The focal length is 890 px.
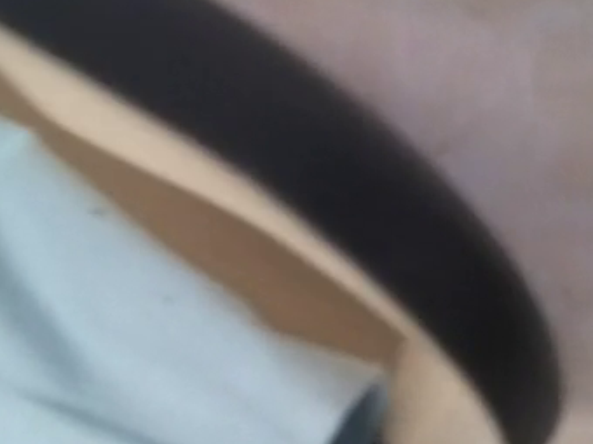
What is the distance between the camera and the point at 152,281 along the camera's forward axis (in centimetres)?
11.6

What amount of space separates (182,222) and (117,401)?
2.6 centimetres

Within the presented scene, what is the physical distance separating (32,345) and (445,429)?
0.059 m

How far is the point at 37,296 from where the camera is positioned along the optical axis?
0.409 feet

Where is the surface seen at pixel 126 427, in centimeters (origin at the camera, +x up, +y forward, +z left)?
(-2.8, 11.6, 2.3)

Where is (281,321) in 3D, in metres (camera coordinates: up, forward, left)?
(-0.012, 0.107, 0.002)

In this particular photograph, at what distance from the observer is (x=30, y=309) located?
0.125 metres

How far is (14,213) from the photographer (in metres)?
0.129

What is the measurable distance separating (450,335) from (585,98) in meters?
0.042

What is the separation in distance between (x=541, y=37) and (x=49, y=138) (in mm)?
73

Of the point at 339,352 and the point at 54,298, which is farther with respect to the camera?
the point at 54,298

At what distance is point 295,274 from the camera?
108 millimetres

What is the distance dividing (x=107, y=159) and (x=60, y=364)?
1.17 inches

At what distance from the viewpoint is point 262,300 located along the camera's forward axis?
0.355ft

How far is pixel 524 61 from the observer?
12.4 centimetres

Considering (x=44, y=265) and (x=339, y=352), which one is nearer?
(x=339, y=352)

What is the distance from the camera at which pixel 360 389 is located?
101mm

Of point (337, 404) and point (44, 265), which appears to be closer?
point (337, 404)

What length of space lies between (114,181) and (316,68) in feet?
0.120

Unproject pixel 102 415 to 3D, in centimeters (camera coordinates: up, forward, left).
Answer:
(-2.6, 11.8, 2.7)

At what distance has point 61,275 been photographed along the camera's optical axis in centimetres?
12.3
